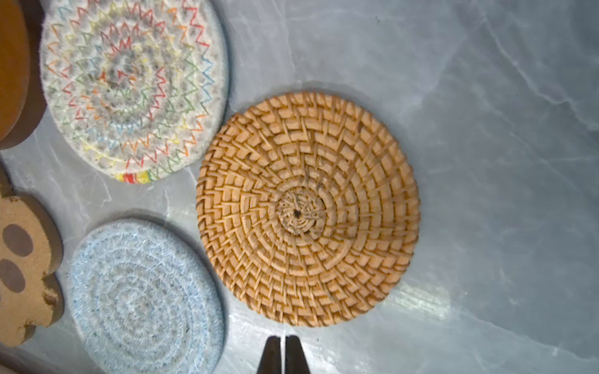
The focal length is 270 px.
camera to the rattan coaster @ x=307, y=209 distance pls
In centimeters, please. Somewhere near 12.8 centimeters.
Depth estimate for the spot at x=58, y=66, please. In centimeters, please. Somewhere near 13.9 centimeters.
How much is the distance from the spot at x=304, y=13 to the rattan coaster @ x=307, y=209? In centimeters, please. About 8.2 centimeters.
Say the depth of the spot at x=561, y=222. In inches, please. Around 4.5 inches.
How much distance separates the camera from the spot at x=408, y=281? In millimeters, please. About 127 millimeters.
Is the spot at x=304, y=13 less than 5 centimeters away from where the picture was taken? Nope.
